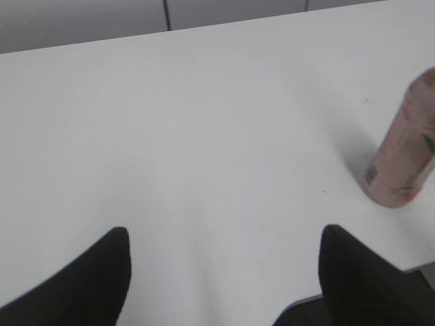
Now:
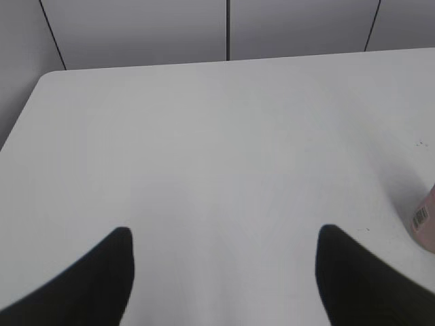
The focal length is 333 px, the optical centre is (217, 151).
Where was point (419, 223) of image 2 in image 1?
[370, 180]
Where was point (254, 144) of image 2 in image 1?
[208, 120]
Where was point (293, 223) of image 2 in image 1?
[255, 196]
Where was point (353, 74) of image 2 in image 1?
[298, 37]
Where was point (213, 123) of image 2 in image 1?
[162, 103]
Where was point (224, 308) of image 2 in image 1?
[196, 291]
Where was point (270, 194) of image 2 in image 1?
[230, 170]
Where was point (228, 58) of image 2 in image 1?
[170, 30]
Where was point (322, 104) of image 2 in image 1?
[271, 71]
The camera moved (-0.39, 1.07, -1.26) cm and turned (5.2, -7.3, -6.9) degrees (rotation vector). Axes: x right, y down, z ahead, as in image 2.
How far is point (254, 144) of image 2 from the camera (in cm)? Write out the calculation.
Same point in image 1: (208, 120)
Lens distortion: small
Without the rotation = (208, 120) rotated by (-5.2, 7.3, 6.9) degrees = (252, 152)
Disparity in y = 152 - 144 = 8 px, too small to triangulate
Depth ≈ 46.2 cm
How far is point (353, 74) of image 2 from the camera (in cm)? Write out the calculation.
Same point in image 1: (298, 37)
Lens distortion: small
Without the rotation = (298, 37) rotated by (-5.2, 7.3, 6.9) degrees = (354, 79)
Disparity in y = 79 - 74 = 5 px, too small to triangulate
Depth ≈ 58.3 cm
